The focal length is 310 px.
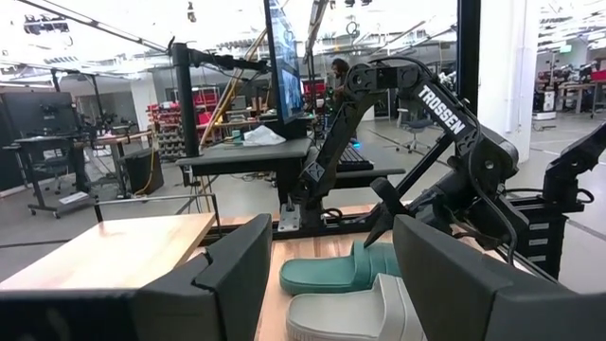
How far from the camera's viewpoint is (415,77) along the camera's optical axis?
512 mm

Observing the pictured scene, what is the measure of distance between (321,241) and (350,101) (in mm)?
314

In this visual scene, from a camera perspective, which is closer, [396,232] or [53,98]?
[396,232]

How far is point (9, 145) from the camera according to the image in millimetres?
3376

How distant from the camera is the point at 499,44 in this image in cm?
317.2

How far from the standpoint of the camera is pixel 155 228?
0.77 meters

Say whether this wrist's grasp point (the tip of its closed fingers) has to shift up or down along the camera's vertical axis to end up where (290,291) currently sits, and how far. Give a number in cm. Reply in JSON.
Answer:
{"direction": "down", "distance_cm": 18.1}

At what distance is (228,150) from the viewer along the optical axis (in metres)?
1.15

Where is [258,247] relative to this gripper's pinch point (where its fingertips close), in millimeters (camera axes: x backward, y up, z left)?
(25, -2, 23)

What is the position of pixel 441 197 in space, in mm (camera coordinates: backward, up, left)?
(-492, -39, -219)

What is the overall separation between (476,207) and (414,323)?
0.708ft

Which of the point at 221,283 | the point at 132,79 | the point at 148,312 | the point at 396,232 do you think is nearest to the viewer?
the point at 148,312

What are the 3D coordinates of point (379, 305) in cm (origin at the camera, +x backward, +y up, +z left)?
(-42.3, -18.3, -10.2)

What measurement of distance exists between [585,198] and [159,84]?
538.5 cm

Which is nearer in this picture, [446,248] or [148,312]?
[148,312]

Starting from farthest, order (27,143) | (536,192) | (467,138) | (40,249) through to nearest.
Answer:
(27,143)
(40,249)
(536,192)
(467,138)

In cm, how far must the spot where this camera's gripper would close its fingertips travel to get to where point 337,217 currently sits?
65.6

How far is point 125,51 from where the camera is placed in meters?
4.78

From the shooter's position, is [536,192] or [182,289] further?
[536,192]

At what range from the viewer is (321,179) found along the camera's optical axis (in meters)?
0.67

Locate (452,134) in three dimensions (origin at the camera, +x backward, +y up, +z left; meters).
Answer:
(-0.487, 0.061, -0.234)

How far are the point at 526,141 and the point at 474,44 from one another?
3564 millimetres

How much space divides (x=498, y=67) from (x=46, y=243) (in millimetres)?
4734

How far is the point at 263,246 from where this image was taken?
9.0 cm

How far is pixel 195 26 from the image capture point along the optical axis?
15.636ft

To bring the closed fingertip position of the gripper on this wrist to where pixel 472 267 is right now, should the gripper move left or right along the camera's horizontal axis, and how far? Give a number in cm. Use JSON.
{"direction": "right", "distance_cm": 2.7}

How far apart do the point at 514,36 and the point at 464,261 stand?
12.962ft
